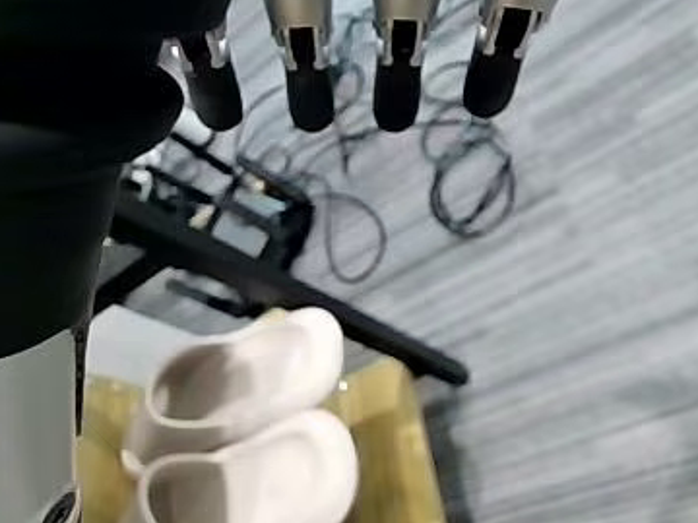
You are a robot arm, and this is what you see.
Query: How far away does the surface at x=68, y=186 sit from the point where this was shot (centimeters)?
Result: 6.2 centimeters.
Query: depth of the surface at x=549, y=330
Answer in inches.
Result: 28.6 inches.
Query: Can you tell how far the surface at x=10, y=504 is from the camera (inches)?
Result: 3.4 inches.
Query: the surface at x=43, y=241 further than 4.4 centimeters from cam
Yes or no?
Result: Yes.
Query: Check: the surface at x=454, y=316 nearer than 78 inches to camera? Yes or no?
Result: Yes.
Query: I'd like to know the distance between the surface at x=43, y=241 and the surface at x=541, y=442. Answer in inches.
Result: 27.4 inches.
